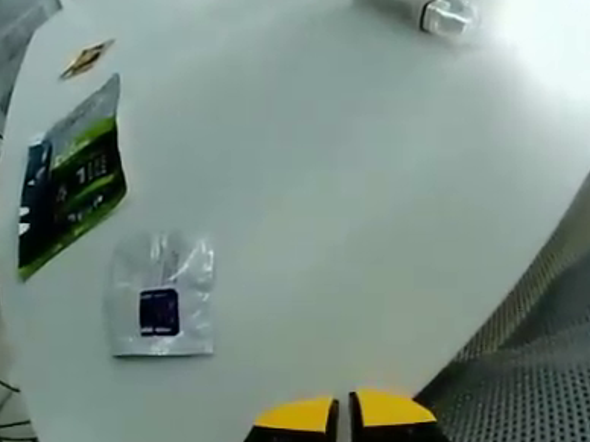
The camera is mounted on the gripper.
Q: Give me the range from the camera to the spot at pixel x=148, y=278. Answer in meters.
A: Roughly 0.152 m
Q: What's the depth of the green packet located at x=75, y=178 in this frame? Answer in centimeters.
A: Roughly 19.4 cm
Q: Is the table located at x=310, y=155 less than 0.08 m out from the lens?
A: No
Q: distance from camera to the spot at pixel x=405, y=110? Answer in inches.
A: Roughly 7.1 in
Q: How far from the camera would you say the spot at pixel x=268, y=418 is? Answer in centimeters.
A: Roughly 8.6 cm
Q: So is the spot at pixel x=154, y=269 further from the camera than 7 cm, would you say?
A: Yes
